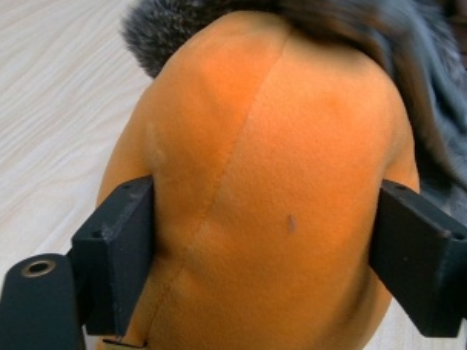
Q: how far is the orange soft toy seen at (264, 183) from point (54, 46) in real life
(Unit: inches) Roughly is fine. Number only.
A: 12
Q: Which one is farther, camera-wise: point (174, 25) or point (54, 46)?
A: point (54, 46)
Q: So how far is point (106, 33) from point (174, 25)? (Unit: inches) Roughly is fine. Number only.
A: 9
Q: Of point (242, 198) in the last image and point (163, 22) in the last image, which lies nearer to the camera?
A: point (242, 198) in the last image
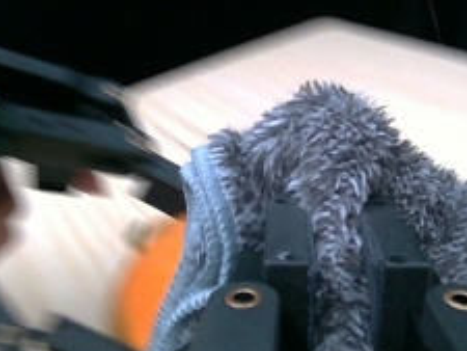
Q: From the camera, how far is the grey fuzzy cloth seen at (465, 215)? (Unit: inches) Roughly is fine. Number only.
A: 4
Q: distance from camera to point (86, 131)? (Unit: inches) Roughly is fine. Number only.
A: 7
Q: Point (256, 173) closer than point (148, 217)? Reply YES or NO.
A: YES.
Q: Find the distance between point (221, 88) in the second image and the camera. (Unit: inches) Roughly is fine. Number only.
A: 22
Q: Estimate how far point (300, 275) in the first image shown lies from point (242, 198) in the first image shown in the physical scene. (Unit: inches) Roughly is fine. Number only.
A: 1
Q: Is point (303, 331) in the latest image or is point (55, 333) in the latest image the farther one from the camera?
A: point (55, 333) in the latest image
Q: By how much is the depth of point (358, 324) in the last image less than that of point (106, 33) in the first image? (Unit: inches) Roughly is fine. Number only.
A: 10
